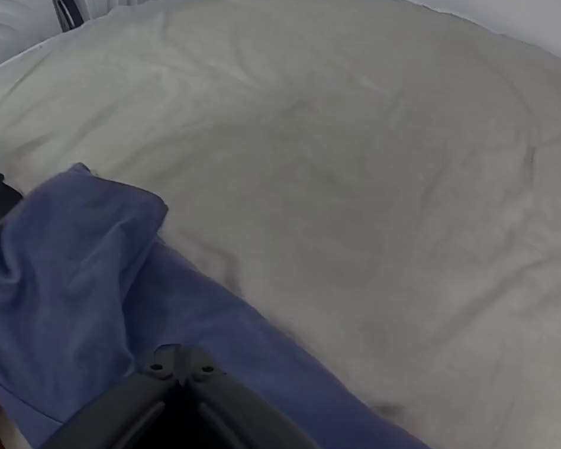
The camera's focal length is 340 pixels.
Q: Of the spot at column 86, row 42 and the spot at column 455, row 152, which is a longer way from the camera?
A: the spot at column 86, row 42
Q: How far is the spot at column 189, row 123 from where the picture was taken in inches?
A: 12.8 inches
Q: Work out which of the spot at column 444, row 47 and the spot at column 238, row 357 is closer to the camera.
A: the spot at column 238, row 357
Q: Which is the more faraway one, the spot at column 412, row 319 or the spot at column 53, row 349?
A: the spot at column 412, row 319
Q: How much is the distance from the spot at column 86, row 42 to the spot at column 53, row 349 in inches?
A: 27.0 inches
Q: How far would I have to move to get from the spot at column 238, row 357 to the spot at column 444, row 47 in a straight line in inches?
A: 23.7 inches
